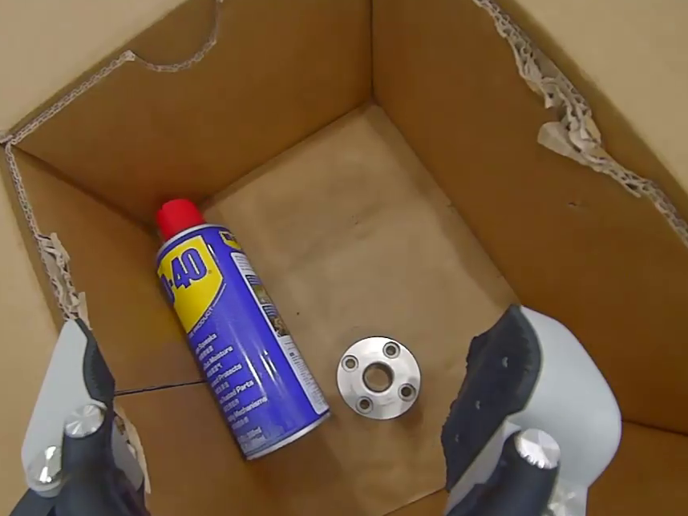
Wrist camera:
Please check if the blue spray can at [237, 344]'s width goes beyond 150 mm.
No.

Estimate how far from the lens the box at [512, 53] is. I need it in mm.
151 mm.

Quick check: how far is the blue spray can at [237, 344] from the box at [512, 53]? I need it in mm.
206 mm.

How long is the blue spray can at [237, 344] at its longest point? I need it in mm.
195 mm.

